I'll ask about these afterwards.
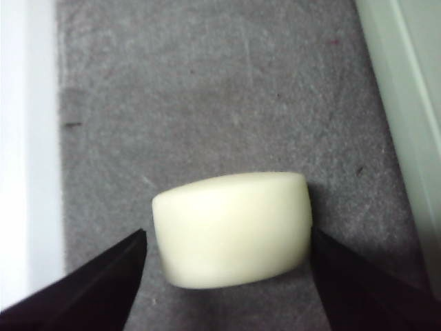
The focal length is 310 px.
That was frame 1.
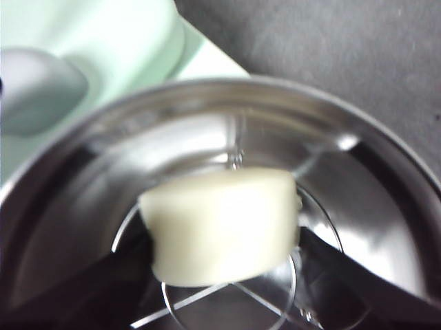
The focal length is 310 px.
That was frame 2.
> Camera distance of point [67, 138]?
9.4 cm
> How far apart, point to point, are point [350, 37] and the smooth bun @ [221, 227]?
20.7 cm
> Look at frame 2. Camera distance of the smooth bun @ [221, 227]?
9.9 cm
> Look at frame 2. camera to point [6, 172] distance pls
13.7 cm
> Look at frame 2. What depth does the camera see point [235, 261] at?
10.1 cm
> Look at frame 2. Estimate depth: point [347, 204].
11.1 cm
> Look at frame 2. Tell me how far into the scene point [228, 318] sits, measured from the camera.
14.0 cm
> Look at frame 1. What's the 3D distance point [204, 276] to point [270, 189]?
3.5 cm
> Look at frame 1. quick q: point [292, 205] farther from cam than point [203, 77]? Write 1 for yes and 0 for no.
0
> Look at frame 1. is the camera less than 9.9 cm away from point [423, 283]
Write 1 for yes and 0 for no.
0
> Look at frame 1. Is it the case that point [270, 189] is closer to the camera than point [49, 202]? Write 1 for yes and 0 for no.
1
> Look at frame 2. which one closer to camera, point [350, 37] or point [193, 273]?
point [193, 273]
